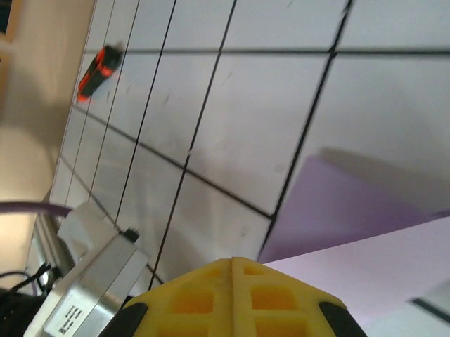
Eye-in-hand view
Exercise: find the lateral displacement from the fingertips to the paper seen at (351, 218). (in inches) 2.3 right
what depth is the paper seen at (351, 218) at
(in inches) 5.2
